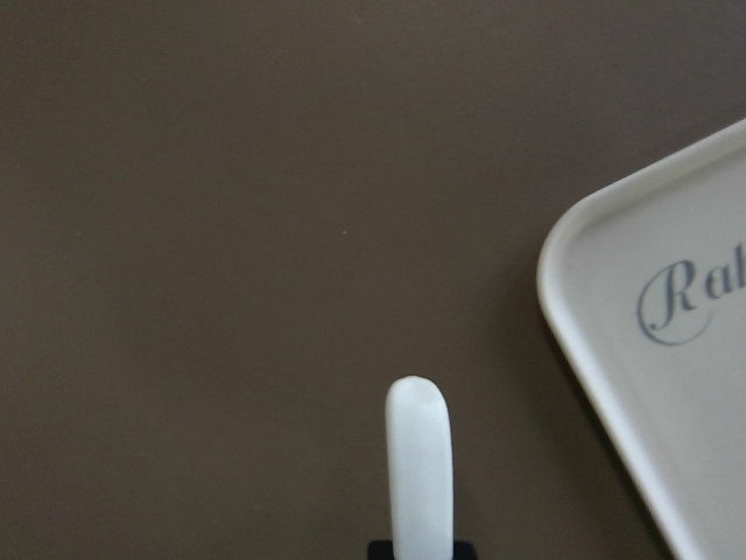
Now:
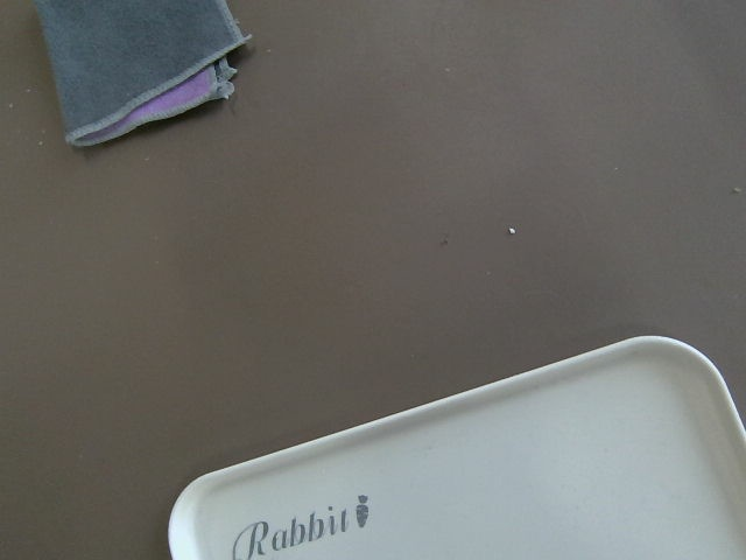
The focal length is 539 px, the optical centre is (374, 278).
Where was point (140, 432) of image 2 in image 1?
[439, 174]
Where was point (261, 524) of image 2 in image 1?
[681, 265]
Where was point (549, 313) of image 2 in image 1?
out of view
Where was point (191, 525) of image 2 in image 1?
[560, 288]
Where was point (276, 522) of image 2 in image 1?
[707, 257]
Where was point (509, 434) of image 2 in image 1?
out of view
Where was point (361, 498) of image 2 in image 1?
out of view
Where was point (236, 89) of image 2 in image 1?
out of view
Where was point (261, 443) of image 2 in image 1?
[655, 147]
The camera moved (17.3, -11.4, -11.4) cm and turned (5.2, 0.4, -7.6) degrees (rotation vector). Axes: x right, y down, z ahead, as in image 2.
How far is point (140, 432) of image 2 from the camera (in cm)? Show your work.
Same point in image 1: (439, 174)
Lens distortion: small
Without the rotation = (439, 174) rotated by (-5.2, -0.4, 7.6) degrees = (444, 233)
Parallax in x = 444 - 140 = 304 px
Pixels from centre = 444 - 374 = 70 px
Depth = (focal length * move right - pixels from centre * move ahead) / parallax = (539 * 17.3 - 70 * (-11.4)) / 304 = (9324.7 - (-798)) / 304 = 10122.7 / 304 = 33.3 cm
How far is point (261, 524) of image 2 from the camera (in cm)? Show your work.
Same point in image 1: (681, 265)
Lens distortion: small
Without the rotation = (681, 265) rotated by (-5.2, -0.4, 7.6) degrees = (673, 354)
Parallax in x = 673 - 261 = 412 px
Pixels from centre = 673 - 374 = 299 px
Depth = (focal length * move right - pixels from centre * move ahead) / parallax = (539 * 17.3 - 299 * (-11.4)) / 412 = (9324.7 - (-3408.6)) / 412 = 12733.3 / 412 = 30.9 cm
